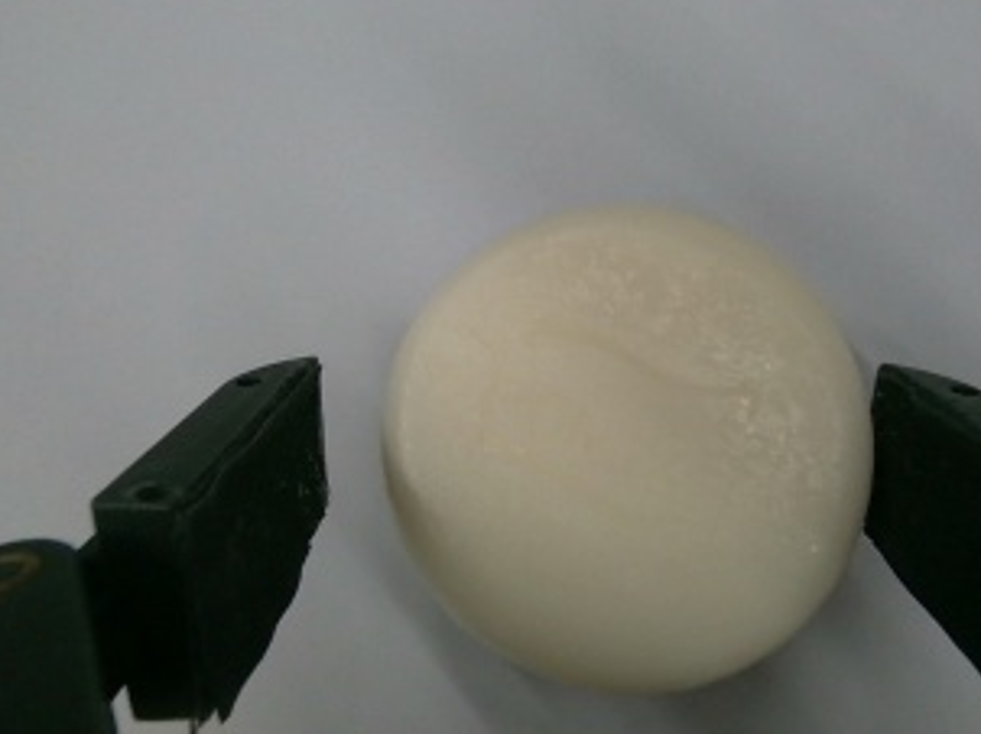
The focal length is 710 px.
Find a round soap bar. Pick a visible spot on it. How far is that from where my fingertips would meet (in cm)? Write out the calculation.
Where the fingertips would meet: at (577, 385), depth: about 11.2 cm
Round soap bar: at (631, 427), depth: about 9.3 cm
Ahead = object depth - fingertip depth = 9.3 - 11.2 = -1.9 cm
Right of the fingertips: about 0.6 cm
Down from the fingertips: about 0.4 cm
Total distance = sqrt(ahead^2 + right^2 + down^2) = sqrt((-1.9)^2 + 0.6^2 + 0.4^2) = 2.0 cm
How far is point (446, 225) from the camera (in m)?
0.134
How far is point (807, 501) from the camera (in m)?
0.089
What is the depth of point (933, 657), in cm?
10.9
